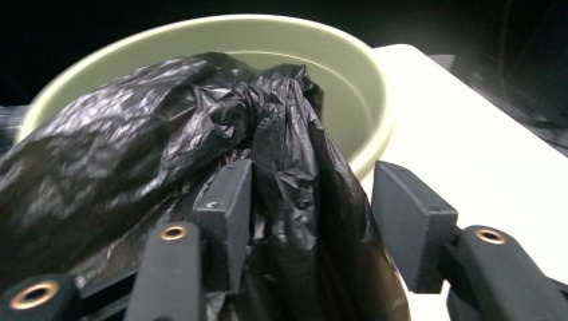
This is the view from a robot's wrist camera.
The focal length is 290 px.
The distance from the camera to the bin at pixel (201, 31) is 10.0 inches.
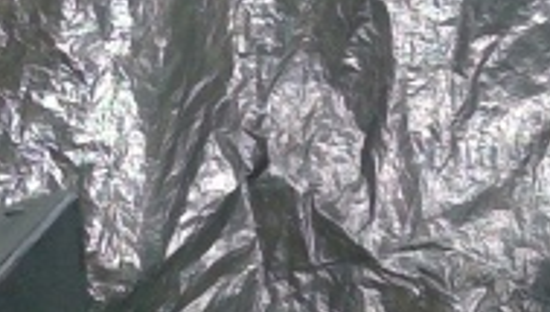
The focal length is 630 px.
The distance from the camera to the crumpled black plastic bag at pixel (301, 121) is 5.5 inches.
